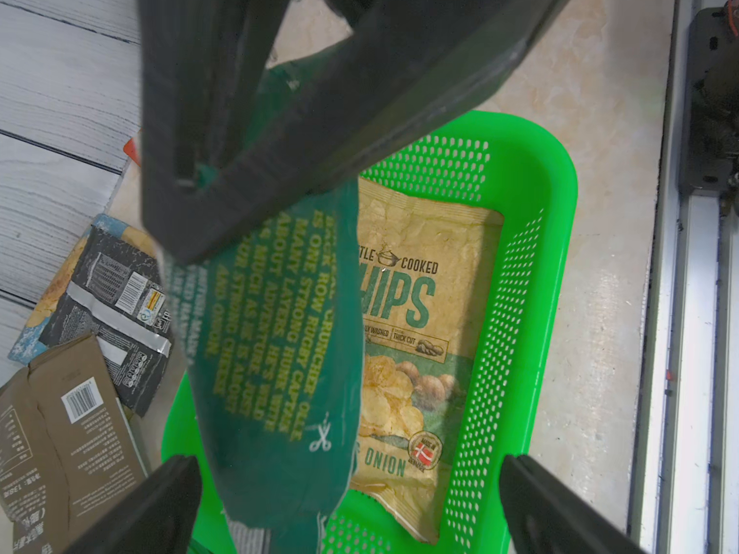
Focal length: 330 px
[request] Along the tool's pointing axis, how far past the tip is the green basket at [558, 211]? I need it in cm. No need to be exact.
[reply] The green basket at [558, 211] is 18 centimetres ahead.
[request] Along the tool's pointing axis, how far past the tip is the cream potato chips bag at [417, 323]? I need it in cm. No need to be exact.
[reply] The cream potato chips bag at [417, 323] is 20 centimetres ahead.
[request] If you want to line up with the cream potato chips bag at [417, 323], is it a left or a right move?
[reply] Should be right.
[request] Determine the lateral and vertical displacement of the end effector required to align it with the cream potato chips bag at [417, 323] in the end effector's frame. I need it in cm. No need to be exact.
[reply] To center the cream potato chips bag at [417, 323] on the tool axis, the gripper moves 8 centimetres right and 9 centimetres down.
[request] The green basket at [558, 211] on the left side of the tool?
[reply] no
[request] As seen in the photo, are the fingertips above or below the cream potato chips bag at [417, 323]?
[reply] The fingertips appear below the cream potato chips bag at [417, 323] in the photo.
